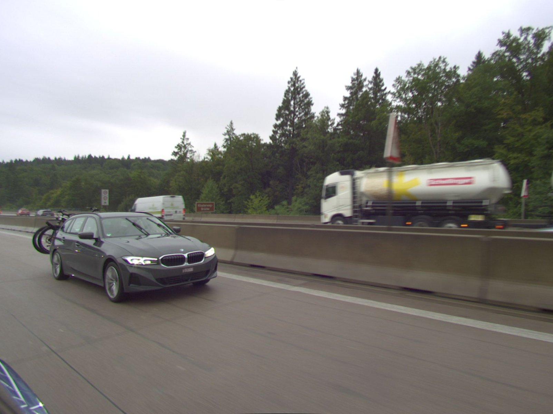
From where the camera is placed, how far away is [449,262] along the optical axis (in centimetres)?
574

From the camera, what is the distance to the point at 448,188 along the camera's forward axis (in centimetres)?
1604

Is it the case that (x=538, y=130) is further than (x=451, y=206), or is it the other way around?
(x=538, y=130)

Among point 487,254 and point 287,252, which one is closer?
point 487,254

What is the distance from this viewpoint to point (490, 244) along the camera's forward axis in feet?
17.5

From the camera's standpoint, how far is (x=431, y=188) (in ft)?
54.3

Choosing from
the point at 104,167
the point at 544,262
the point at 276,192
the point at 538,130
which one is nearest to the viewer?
the point at 544,262

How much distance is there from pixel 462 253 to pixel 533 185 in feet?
36.9

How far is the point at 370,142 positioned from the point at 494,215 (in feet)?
177

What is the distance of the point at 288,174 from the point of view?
73.9 metres

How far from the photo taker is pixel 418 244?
20.0 ft

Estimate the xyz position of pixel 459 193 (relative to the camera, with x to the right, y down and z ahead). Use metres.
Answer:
(8.48, -0.63, 15.80)

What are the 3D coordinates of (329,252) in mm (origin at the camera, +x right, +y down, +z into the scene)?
(1148, 943, 7345)

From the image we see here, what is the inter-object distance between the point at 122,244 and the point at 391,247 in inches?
220

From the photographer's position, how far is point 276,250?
843cm

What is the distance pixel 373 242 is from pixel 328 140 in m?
50.4

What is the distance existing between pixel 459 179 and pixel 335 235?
11.3 m

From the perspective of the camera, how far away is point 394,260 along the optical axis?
20.8 ft

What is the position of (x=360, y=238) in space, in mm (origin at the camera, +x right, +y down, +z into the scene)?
(1687, 612, 6857)

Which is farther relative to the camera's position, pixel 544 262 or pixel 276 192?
pixel 276 192

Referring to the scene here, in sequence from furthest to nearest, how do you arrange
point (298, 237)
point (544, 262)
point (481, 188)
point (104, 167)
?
point (104, 167), point (481, 188), point (298, 237), point (544, 262)

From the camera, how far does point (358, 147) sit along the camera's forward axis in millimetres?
63319

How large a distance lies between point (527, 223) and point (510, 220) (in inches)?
33.8
